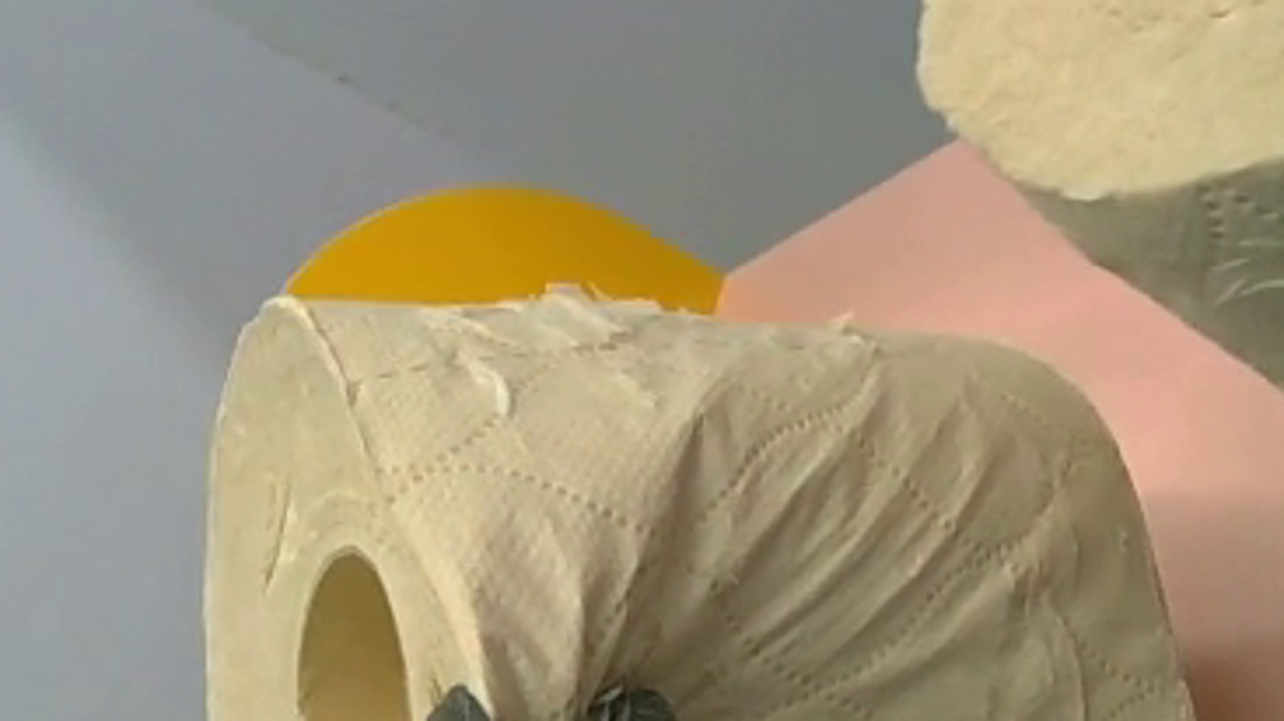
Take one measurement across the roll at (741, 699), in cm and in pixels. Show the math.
Physical span ≈ 14.3 cm
Edges: (212, 707), (1184, 694)
Apparent span = √((1184 - 212)² + (707 - 694)²) = 972 px
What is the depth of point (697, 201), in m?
0.772
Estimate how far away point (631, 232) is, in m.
0.449
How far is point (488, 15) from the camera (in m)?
0.672
